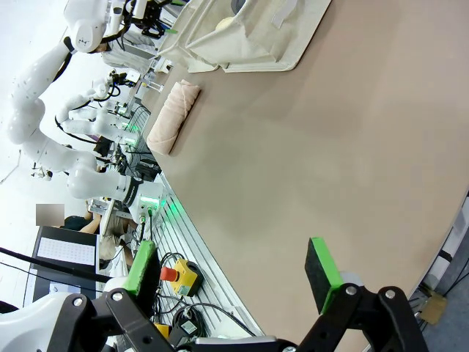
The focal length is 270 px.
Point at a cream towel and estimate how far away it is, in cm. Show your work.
Location: (174, 117)
Opposite edges: (154, 152), (189, 82)
Span in pixels = √((189 - 154)² + (152 - 82)²) = 78 px
Actual span ≈ 21.8 cm
Distance from the camera = focal length · actual span / span in pixels = 270 · 21.8 / 78 = 75.5 cm
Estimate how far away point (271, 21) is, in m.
0.353
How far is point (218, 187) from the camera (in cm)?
46.8
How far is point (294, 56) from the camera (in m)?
0.388
